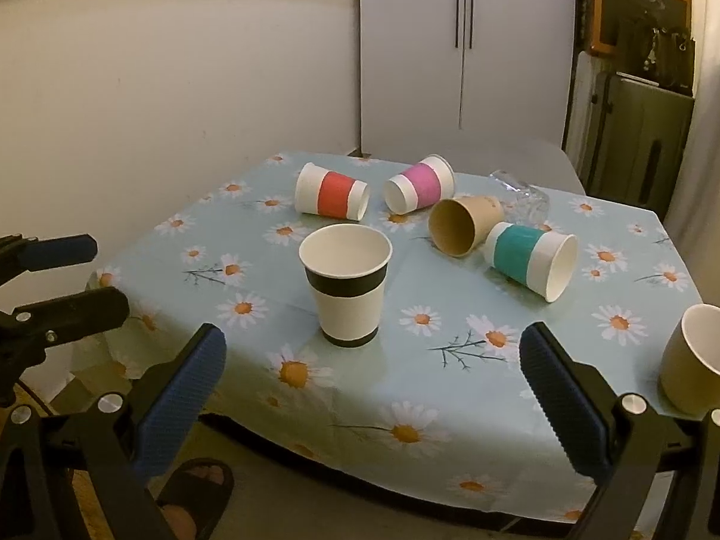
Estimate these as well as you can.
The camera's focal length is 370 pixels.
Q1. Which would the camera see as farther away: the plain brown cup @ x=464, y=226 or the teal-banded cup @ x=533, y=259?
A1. plain brown cup

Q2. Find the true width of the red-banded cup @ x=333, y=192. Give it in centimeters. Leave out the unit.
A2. 6.4

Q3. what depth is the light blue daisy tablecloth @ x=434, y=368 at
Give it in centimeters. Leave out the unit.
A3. 28.9

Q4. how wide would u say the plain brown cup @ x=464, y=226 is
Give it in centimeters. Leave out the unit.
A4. 9.1

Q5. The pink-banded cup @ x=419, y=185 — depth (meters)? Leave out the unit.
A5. 0.503

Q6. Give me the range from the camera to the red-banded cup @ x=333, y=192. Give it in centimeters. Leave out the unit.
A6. 48.4

